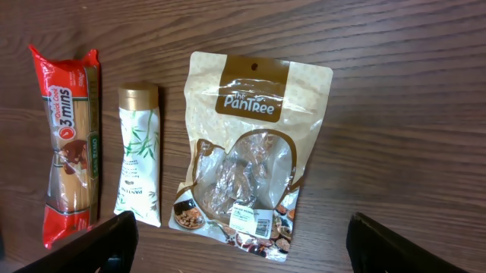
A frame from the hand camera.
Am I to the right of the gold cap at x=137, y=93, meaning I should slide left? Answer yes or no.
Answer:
Yes
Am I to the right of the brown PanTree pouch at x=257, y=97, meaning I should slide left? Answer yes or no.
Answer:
No
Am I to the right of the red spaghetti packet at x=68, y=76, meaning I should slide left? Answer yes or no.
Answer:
Yes
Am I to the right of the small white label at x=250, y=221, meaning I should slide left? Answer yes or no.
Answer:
No
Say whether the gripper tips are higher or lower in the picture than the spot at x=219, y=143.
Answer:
Lower
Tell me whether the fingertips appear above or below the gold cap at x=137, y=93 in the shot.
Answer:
Below
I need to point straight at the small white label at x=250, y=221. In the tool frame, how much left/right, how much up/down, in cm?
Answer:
1.1cm right; 13.7cm down
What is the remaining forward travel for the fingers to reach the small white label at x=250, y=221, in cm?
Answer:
Approx. 14.6cm
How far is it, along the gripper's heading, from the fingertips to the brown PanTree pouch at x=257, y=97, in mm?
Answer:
Approx. 181mm
